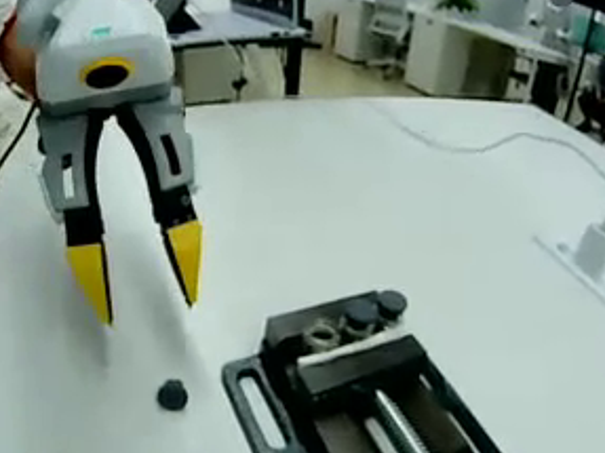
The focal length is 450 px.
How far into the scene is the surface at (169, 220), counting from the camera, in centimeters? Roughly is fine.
25 centimeters
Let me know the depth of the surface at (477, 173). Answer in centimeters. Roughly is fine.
59 centimeters
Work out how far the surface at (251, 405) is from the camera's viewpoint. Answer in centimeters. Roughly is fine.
25 centimeters
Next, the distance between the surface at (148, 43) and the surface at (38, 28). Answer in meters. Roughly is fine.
0.06 meters
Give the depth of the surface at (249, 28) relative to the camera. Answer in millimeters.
791 millimeters
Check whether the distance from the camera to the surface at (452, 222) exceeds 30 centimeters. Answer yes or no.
Yes
